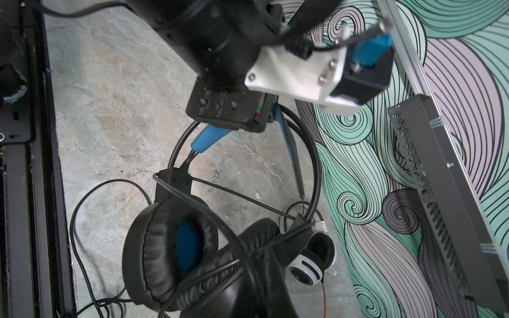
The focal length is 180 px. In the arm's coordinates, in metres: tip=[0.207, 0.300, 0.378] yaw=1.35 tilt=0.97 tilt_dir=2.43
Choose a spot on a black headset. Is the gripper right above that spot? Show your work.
Black headset: at (177, 270)
Spot straight below the gripper: (194, 242)
Gap right in the picture ≈ -0.020 m
Gap up in the picture ≈ -0.018 m
Picture right, in the arm's axes = (cos(yaw), sin(yaw)) = (cos(1.35), sin(1.35)) = (0.219, 0.976)
Picture up, in the arm's axes = (-sin(yaw), cos(yaw)) = (-0.976, 0.219)
Move = gap right * picture right + gap up * picture up = -0.020 * (0.219, 0.976) + (-0.018) * (-0.976, 0.219) = (0.013, -0.023) m
Goal = tip + move = (0.207, 0.300) + (0.013, -0.023) = (0.220, 0.277) m
Length of the move = sqrt(0.013^2 + (-0.023)^2) = 0.026 m
Lined up (within 0.02 m)? 0.026 >= 0.02, so no
